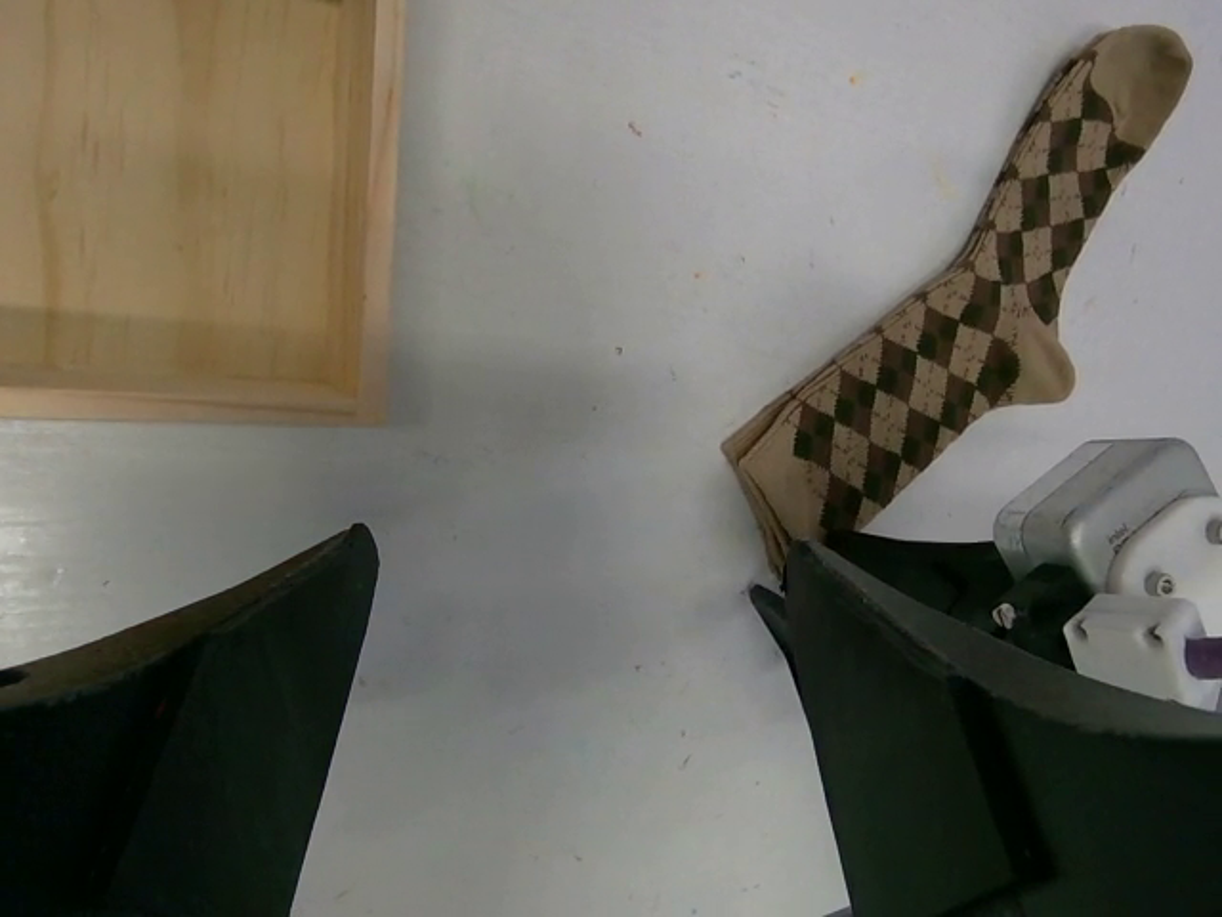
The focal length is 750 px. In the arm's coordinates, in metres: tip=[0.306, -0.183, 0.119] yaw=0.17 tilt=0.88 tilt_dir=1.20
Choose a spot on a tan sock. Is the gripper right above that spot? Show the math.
Tan sock: at (969, 344)
Where the gripper would land: (416, 472)
Error right in the image: about 0.259 m
Error up in the image: about 0.043 m
Image right, in the arm's axes = (cos(yaw), sin(yaw)) = (cos(0.17), sin(0.17)) = (0.986, 0.169)
Image up, in the arm's axes = (-sin(yaw), cos(yaw)) = (-0.169, 0.986)
Move = error right * image right + error up * image up = 0.259 * (0.986, 0.169) + 0.043 * (-0.169, 0.986) = (0.248, 0.086) m
Goal = tip + move = (0.306, -0.183) + (0.248, 0.086) = (0.554, -0.097) m
Distance to move = sqrt(0.248^2 + 0.086^2) = 0.262 m
Lined up (within 0.02 m)? 0.262 >= 0.02, so no
